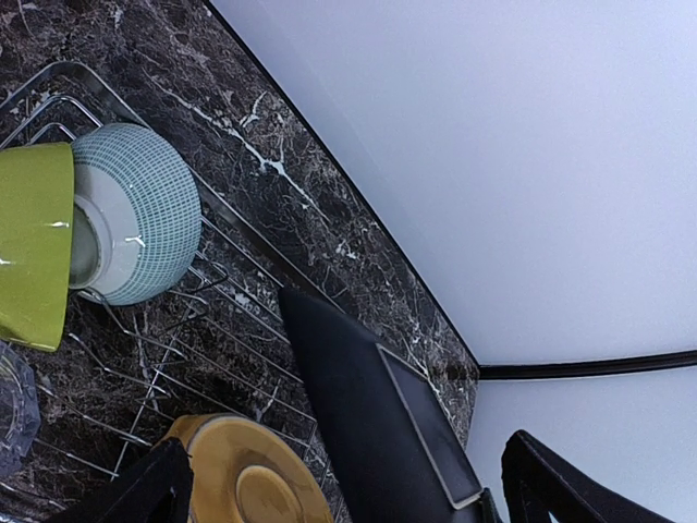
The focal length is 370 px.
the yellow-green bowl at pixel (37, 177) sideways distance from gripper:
13 cm to the left
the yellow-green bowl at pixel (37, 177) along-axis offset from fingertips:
6 cm
